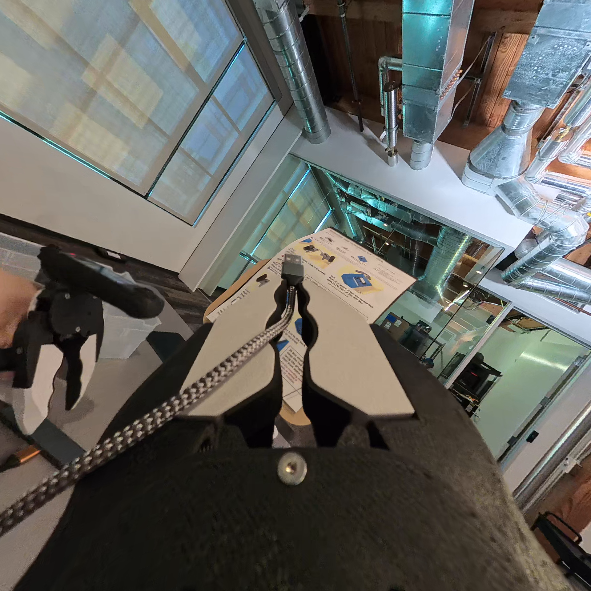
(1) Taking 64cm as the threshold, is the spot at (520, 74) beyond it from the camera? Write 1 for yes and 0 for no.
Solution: 1
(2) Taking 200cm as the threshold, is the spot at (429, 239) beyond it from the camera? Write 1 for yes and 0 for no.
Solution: 1
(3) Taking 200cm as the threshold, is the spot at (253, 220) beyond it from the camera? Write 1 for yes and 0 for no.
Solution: 1
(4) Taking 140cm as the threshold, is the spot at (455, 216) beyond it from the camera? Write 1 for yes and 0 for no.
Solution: 1
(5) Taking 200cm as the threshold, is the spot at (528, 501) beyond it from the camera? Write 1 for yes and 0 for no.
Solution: 1
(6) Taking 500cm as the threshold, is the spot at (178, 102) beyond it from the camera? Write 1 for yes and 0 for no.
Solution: 0
